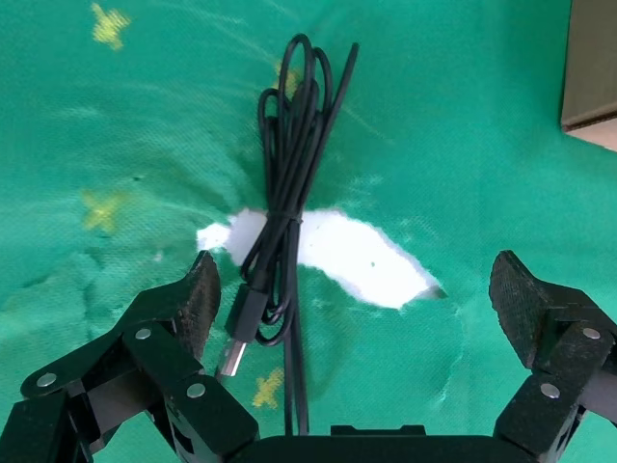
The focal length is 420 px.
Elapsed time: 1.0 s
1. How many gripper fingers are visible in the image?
Two gripper fingers.
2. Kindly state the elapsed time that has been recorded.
1.0 s
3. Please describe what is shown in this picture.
A bundled black cable with a metal-tipped plug lies on a worn green surface with yellow marks and a white patch, between the two black fingers of a gripper, with part of a brown box-like object at the upper right.
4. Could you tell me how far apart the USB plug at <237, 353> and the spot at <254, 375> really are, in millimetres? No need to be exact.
Best guess: 15 millimetres.
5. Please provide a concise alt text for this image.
A bundled black cable on a worn green surface, viewed between two gripper fingers.
